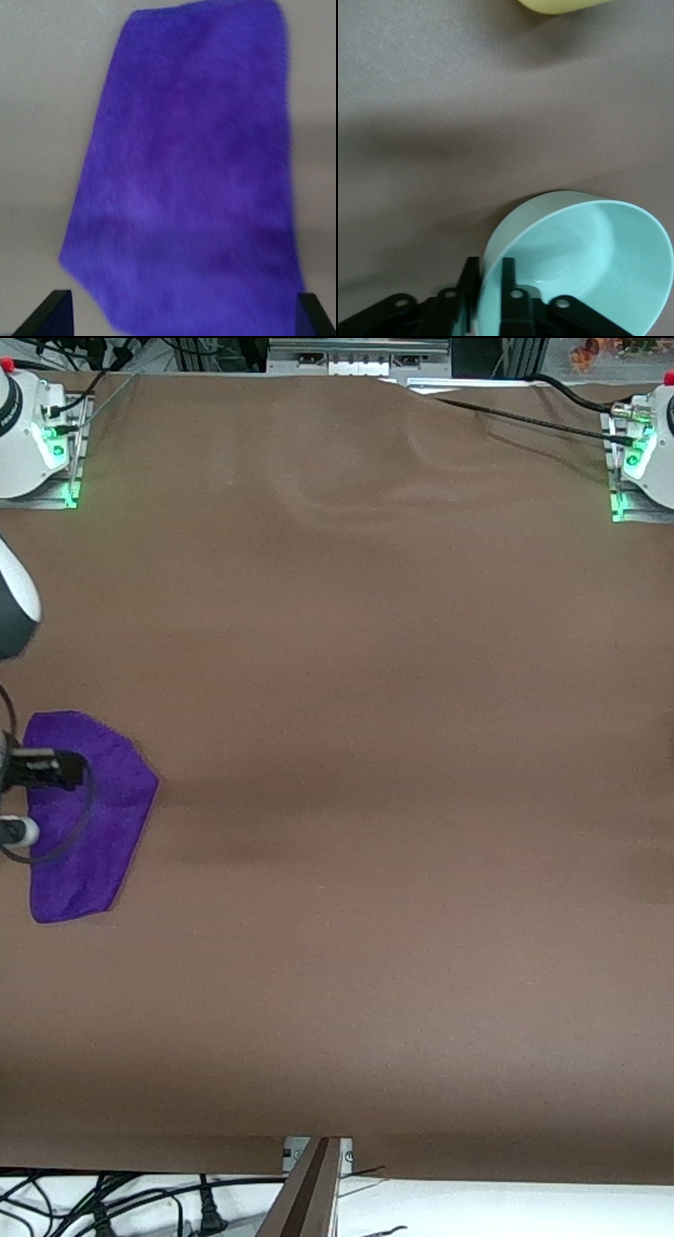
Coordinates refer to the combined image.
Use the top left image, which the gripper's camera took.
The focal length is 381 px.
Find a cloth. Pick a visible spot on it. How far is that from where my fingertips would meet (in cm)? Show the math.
Where the fingertips would meet: at (188, 300), depth ≈ 16.4 cm
Cloth: at (191, 189), depth ≈ 27.2 cm
Ahead = object depth - fingertip depth = 27.2 - 16.4 = 10.8 cm
Right of the fingertips ≈ -0.5 cm
Down from the fingertips ≈ -4.0 cm
Total distance = sqrt(ahead^2 + right^2 + down^2) = sqrt(10.8^2 + (-0.5)^2 + (-4.0)^2) = 11.5 cm
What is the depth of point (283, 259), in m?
0.28
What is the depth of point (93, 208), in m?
0.28
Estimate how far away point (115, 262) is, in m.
0.29
